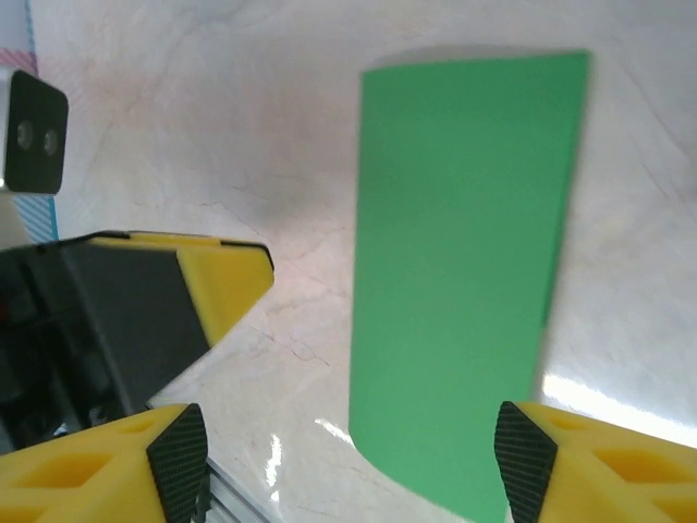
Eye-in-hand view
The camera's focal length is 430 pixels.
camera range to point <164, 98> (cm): 32.6
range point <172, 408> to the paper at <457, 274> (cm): 13.9
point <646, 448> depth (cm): 6.9
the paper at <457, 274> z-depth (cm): 19.2
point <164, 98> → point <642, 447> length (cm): 35.4
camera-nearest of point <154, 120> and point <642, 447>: point <642, 447>
